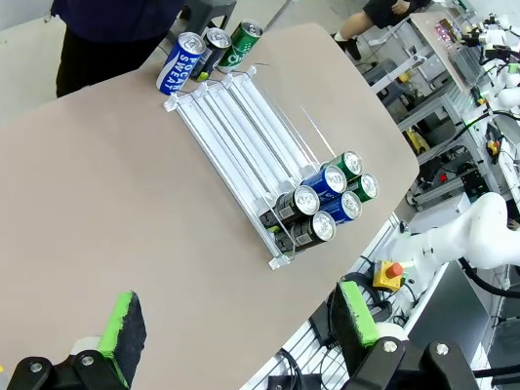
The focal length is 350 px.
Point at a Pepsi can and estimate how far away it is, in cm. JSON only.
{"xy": [188, 49], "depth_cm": 57.1}
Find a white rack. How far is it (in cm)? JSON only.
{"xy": [249, 139], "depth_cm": 71.5}
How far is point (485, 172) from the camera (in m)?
1.78
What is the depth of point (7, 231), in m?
0.47
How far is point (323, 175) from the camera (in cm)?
58.9
